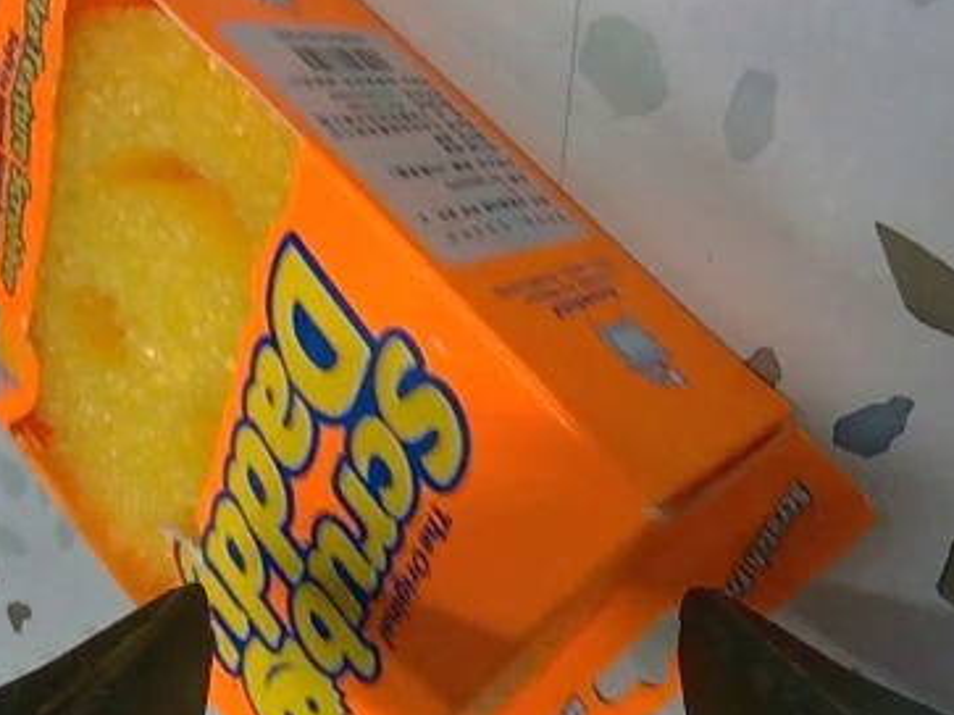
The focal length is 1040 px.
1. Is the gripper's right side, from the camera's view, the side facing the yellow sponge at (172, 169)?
no
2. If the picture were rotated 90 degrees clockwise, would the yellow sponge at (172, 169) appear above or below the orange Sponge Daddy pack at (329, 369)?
above
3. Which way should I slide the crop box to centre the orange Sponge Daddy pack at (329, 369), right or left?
left
